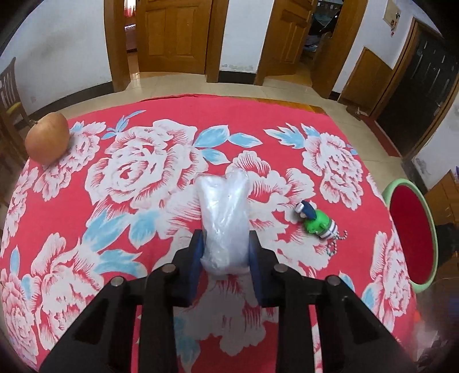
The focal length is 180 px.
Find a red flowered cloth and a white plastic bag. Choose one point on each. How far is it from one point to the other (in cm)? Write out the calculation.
Red flowered cloth: at (117, 206), depth ≈ 13.3 cm
White plastic bag: at (223, 202), depth ≈ 11.2 cm
Difference across the image ≈ 9.5 cm
Depth difference = 13.3 - 11.2 = 2.1 cm
Straight-line distance = √(difference across the image² + depth difference²) = √(9.5² + 2.1²) = 9.7 cm
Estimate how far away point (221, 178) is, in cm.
12.5
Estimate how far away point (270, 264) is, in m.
0.082
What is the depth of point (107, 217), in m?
0.126
